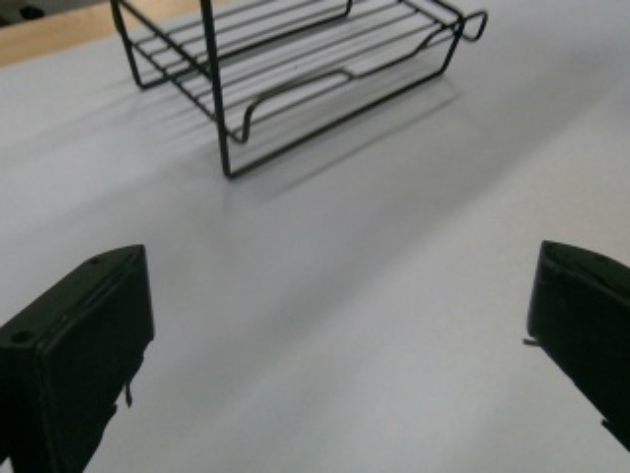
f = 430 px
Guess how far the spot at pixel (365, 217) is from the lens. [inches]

The spot at pixel (365, 217) sits about 9.2in away.

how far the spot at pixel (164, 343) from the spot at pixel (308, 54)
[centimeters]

Straight line: 24.6cm.

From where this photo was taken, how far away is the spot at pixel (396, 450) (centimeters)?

That's 16.3cm.

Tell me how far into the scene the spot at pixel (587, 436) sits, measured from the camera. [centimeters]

The spot at pixel (587, 436) sits about 17.4cm away.

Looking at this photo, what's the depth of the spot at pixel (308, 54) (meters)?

I'd say 0.329m.

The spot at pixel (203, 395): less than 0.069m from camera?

no

